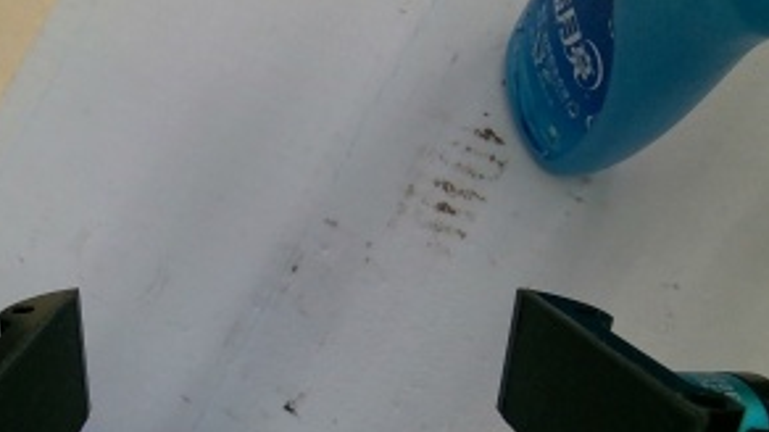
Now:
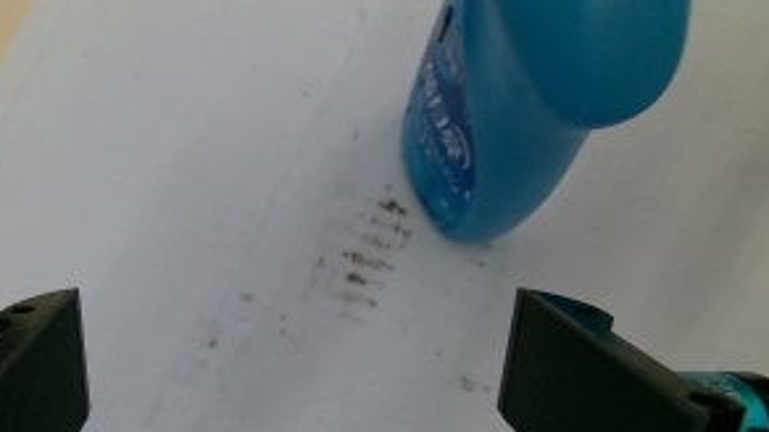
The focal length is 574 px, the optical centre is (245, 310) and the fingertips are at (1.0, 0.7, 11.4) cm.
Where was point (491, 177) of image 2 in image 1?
[622, 99]
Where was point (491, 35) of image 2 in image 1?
out of view
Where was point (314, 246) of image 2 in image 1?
[404, 173]
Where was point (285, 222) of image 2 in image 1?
[375, 147]
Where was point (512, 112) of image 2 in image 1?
[678, 19]
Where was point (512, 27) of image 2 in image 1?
out of view
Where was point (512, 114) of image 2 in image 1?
[676, 22]
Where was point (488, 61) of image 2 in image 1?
out of view
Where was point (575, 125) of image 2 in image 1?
[761, 30]
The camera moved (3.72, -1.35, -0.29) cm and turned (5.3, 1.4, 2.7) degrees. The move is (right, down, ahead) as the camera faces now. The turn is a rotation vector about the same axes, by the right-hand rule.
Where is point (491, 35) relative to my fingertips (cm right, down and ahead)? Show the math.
In image 1: out of view, so can't triangulate
Depth by eye ≈ 18.0 cm
Right of the camera = (x − centre x) × depth / focal length = (491 − 245) × 18.0 / 574 = 7.7 cm
Down from the camera = (y − centre y) × depth / focal length = (35 − 310) × 18.0 / 574 = -8.6 cm
Offset = (right, down, depth) − fingertips = (7.7, -8.6, 18.0) − (1.0, 0.7, 11.4) = (6.7, -9.3, 6.6) cm
Would the fingertips close on that exact spot? no
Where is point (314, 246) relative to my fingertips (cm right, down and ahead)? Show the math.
In image 1: (404, 173)
Lens distortion: small
With the camera's turn undone = (404, 173) rotated by (-5.3, -1.4, -2.7) degrees = (381, 222)
Disparity in x = 381 − 314 = 67 px
Pixels from centre = 381 − 245 = 136 px
Depth = (focal length × move right − pixels from centre × move ahead) / disparity = (574 × 3.72 − 136 × (-0.29)) / 67 = (2135.28 − (-39.44)) / 67 = 2174.72 / 67 = 32.5 cm
Right of the camera = (x − centre x) × depth / focal length = (314 − 245) × 32.5 / 574 = 3.9 cm
Down from the camera = (y − centre y) × depth / focal length = (246 − 310) × 32.5 / 574 = -3.6 cm
Offset = (right, down, depth) − fingertips = (3.9, -3.6, 32.5) − (1.0, 0.7, 11.4) = (2.9, -4.3, 21.1) cm
Would the fingertips close on that exact spot? no
